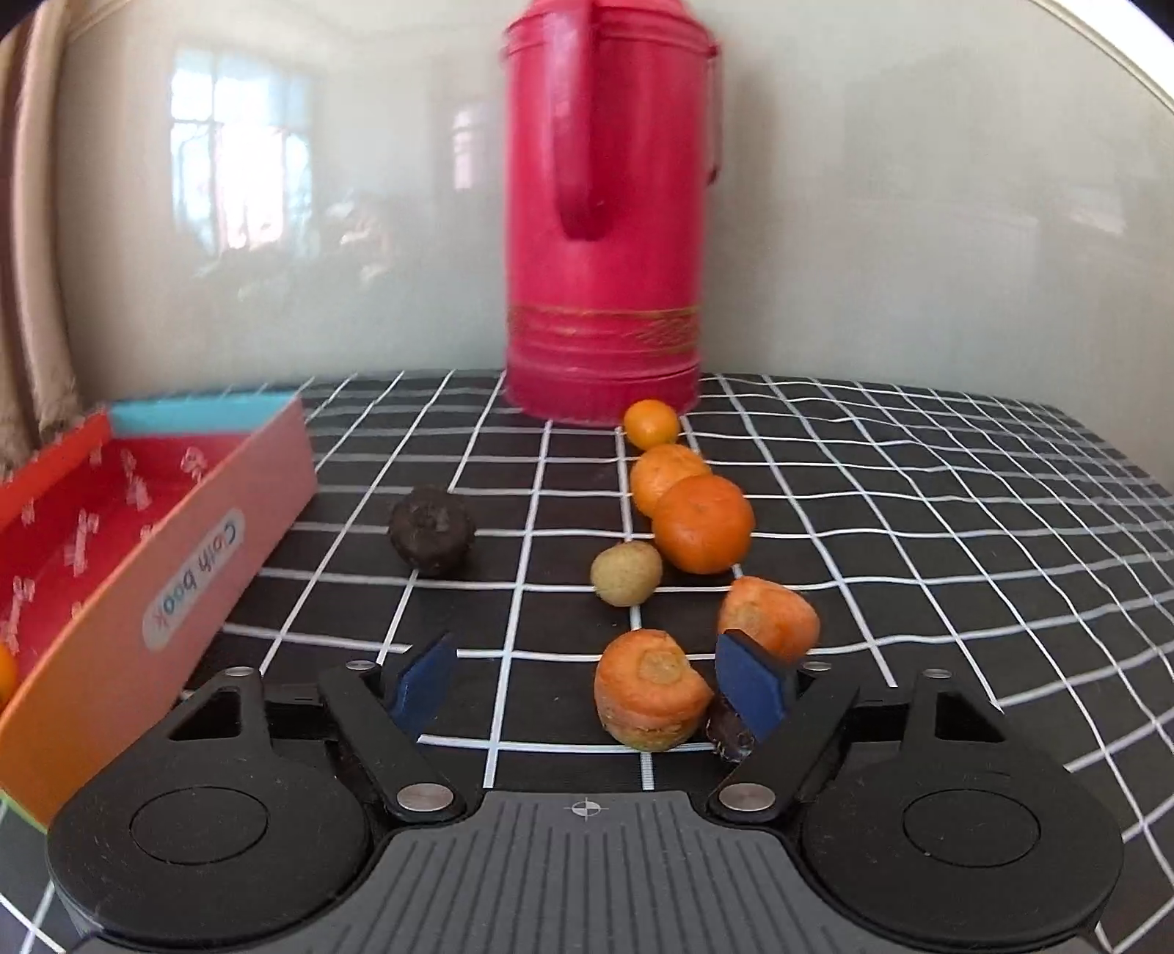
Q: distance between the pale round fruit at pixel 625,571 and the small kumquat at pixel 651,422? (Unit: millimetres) 136 millimetres.
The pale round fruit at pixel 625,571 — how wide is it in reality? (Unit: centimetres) 2.8 centimetres.
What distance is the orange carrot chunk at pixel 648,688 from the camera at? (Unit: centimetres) 14.7 centimetres.
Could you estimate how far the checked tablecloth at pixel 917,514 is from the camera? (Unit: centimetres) 26.8 centimetres.
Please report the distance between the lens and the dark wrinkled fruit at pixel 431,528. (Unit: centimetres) 21.8 centimetres.
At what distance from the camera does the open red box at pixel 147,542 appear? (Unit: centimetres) 13.8 centimetres.
